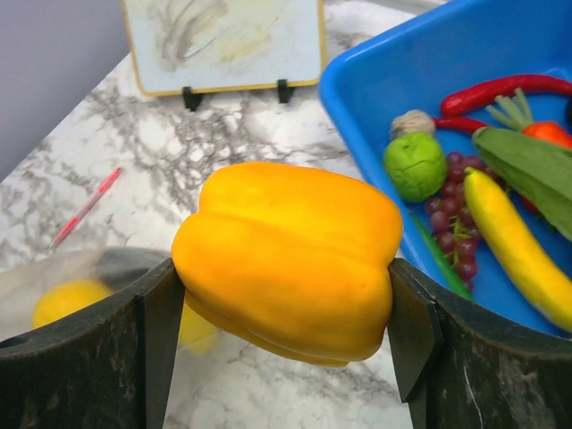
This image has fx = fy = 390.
Input: Pixel 206,136 is how far from the camera in centimetres?
Output: It's 56.1 cm away.
Input: Given pixel 279,399 and pixel 280,290, return the one farther from the camera.
Output: The more distant is pixel 279,399.
Input: Let me know how far beyond pixel 244,243 pixel 315,412 sits along the viewing direction. In centimetres, please.
Output: It's 24.0 cm farther away.
Input: More than 100 cm between the camera and pixel 239,108? Answer yes or no.
Output: no
